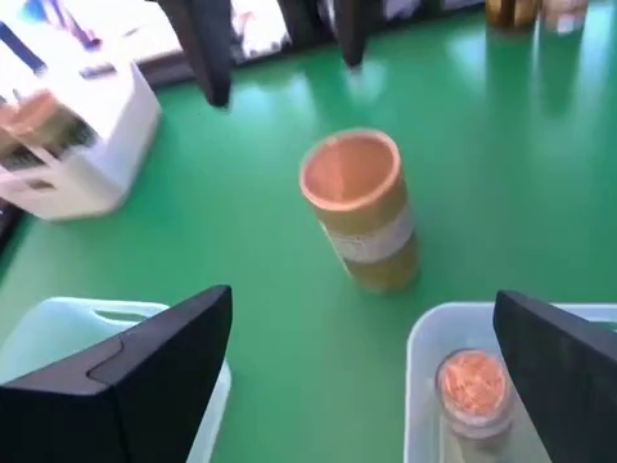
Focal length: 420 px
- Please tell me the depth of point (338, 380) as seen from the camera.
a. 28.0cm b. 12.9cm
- a.
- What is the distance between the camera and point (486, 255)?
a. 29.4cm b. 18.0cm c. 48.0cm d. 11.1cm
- a.
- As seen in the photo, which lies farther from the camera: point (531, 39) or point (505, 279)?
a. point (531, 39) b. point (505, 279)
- a.
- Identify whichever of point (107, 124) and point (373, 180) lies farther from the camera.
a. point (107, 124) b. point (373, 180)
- a.
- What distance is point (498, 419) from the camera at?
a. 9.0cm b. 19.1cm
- b.
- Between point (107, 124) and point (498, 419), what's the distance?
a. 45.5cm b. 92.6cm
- a.
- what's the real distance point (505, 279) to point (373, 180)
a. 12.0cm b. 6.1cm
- a.
